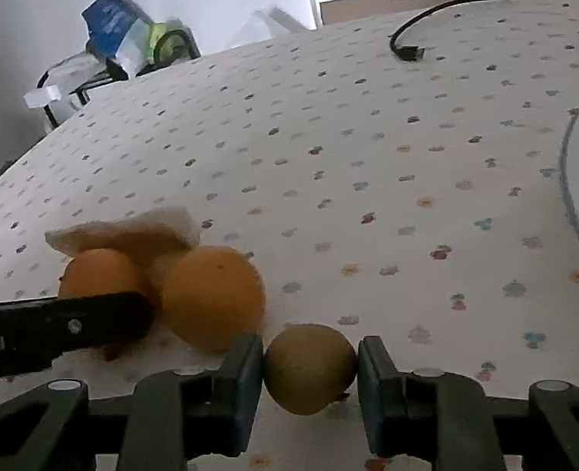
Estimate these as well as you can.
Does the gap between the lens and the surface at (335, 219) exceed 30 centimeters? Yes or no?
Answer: No.
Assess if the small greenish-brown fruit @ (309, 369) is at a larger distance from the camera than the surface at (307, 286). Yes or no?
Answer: No.
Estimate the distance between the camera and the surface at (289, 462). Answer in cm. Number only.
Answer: 16.2
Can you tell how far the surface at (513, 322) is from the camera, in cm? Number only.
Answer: 17.6
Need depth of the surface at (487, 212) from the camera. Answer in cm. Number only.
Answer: 22.2
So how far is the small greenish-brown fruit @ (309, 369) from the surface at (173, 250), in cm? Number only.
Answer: 12.3
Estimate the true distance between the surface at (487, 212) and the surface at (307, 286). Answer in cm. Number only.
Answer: 7.8
